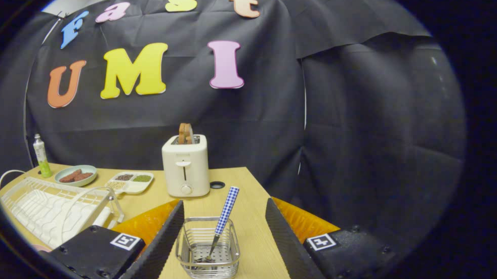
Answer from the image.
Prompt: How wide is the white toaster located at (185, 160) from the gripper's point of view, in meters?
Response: About 0.119 m

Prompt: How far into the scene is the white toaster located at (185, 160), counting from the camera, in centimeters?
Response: About 39.7 cm

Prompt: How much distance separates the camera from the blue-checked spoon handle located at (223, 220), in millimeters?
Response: About 181 mm

